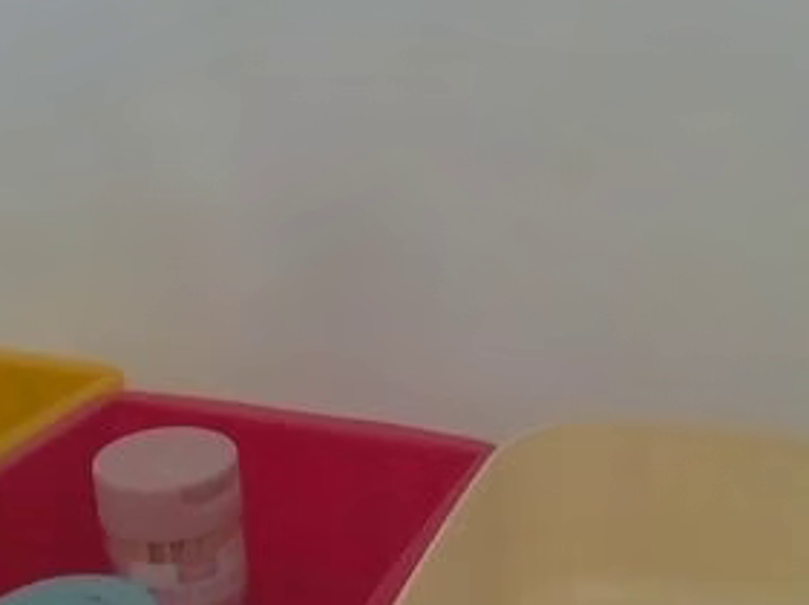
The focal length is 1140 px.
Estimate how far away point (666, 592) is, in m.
0.45
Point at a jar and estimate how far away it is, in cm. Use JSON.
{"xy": [171, 491], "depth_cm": 37.2}
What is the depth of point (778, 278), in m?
0.46
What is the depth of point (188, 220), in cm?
54.0
